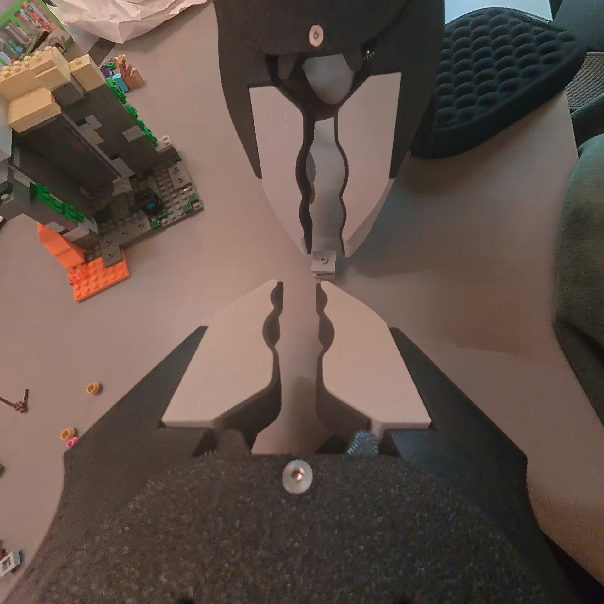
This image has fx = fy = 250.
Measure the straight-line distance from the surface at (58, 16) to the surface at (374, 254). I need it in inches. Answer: 26.6 in.
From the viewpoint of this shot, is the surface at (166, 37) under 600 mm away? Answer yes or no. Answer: Yes.
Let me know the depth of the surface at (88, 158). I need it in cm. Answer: 22.9 cm.
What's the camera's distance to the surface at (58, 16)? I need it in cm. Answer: 42.1 cm.
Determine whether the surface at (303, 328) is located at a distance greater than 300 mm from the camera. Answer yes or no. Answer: No.
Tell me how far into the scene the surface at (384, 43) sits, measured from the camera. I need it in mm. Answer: 100 mm.
